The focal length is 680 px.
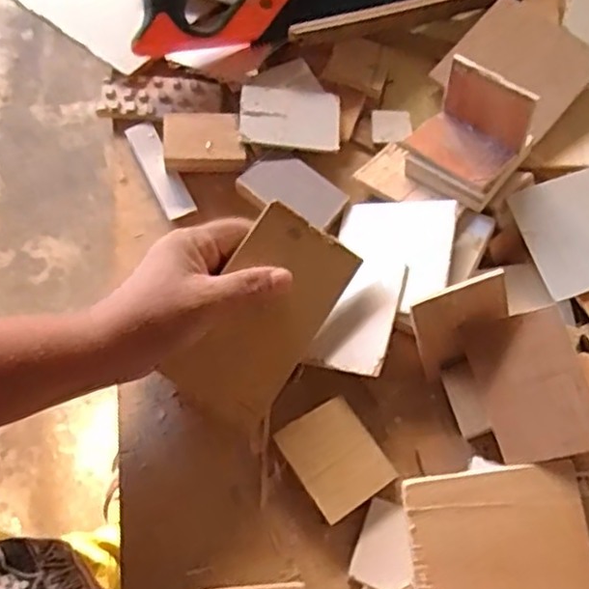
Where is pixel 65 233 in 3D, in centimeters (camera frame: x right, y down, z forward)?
(-49.0, -13.2, 145.9)

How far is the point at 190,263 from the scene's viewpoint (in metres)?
0.41

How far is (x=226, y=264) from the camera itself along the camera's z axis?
0.44m

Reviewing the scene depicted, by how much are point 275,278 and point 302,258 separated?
0.086 ft

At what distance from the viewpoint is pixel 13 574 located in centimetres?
37.6

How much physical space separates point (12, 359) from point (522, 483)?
30.1cm

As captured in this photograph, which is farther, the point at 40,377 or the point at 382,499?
the point at 382,499

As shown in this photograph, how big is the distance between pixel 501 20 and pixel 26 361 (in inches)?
17.29

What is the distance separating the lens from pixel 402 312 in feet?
1.46

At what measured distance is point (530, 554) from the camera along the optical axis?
1.293ft

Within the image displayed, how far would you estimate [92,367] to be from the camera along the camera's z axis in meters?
0.40

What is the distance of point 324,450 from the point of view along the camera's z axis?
43.2 cm

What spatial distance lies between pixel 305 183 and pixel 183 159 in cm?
9.3

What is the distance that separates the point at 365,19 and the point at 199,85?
142mm

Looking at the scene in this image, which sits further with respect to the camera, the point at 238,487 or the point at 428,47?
the point at 428,47

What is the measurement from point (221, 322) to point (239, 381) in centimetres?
4.4

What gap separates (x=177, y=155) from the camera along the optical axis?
504 mm

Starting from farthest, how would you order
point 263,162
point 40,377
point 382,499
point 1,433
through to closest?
point 1,433 > point 263,162 > point 382,499 > point 40,377

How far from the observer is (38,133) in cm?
157.7

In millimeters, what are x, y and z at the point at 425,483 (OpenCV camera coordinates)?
(78, 112, 406)

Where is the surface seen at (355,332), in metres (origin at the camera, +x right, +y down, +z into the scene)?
(0.041, 0.025, 0.447)

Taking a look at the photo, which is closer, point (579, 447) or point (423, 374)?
point (579, 447)

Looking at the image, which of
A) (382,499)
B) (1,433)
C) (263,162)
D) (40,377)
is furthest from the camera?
(1,433)
